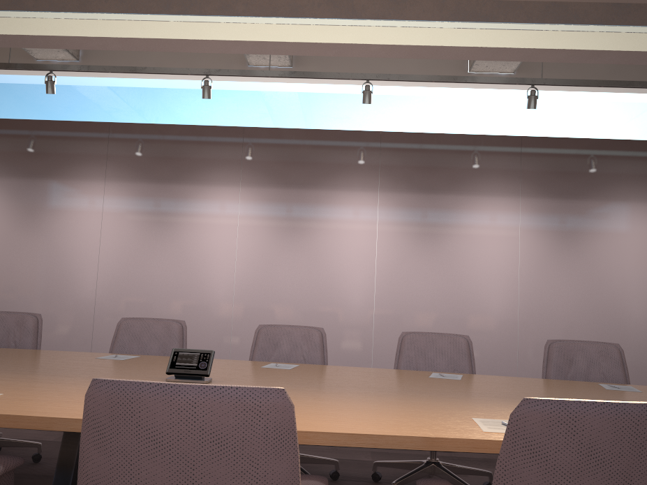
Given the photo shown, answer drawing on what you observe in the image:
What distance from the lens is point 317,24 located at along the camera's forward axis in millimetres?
2835

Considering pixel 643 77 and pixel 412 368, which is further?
pixel 643 77

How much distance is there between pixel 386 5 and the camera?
9.28 ft

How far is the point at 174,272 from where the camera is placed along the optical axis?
6906mm

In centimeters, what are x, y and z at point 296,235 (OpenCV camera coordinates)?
(-30, -8, 689)

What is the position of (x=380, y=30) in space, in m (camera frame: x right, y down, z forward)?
(0.26, -0.98, 2.86)

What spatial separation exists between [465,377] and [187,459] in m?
2.34

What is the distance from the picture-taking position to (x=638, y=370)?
260 inches

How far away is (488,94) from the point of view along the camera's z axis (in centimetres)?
728

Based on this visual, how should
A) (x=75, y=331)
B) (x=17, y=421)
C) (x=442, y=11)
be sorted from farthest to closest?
(x=75, y=331)
(x=442, y=11)
(x=17, y=421)

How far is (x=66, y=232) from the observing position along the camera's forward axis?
22.9ft

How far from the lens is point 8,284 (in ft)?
22.9

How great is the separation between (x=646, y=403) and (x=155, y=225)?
6.16m

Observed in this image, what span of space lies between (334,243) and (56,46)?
11.0 ft

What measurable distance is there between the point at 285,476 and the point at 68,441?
1.07 metres

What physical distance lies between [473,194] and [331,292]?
1.91m

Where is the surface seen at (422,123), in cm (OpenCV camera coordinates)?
(117, -140, 728)

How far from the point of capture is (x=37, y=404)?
2.08 meters

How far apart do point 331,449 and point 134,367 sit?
2091 mm

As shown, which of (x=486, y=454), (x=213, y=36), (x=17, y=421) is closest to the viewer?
(x=17, y=421)

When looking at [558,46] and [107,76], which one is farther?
[107,76]

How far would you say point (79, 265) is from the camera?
6.96 metres

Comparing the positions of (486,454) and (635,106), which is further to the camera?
(635,106)
